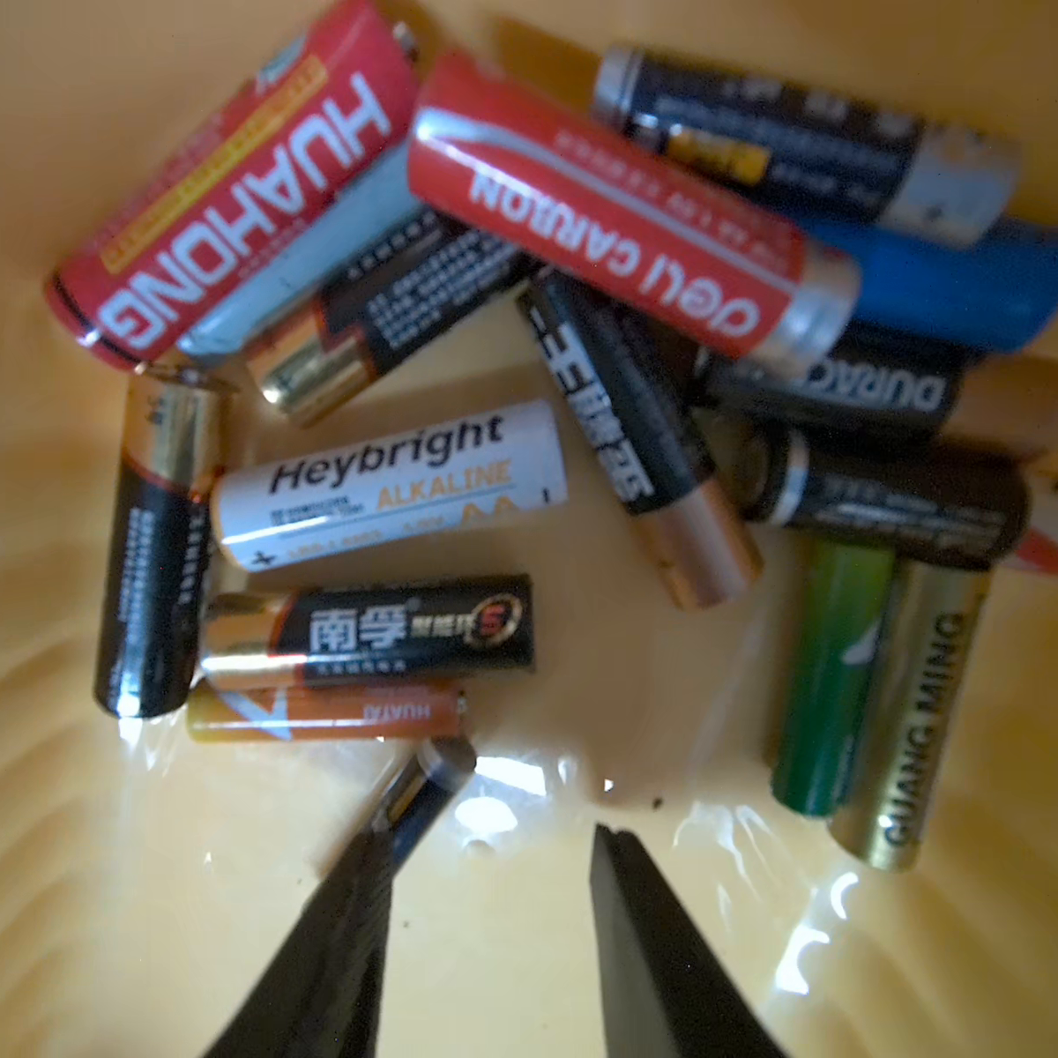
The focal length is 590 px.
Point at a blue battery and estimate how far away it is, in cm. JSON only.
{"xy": [981, 295], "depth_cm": 6.8}
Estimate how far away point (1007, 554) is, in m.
0.081
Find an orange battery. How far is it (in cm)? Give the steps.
Location: (376, 711)
Edge pixels: (187, 712), (465, 712)
Span in the image = 465 − 187 = 278 px
Physical span ≈ 4.5 cm
Depth = focal length × physical span ÷ span in the image = 590 × 4.5 ÷ 278 = 9.6 cm
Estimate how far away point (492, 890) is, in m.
0.111
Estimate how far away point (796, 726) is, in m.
0.097
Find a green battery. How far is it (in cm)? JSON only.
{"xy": [852, 570], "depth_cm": 8.8}
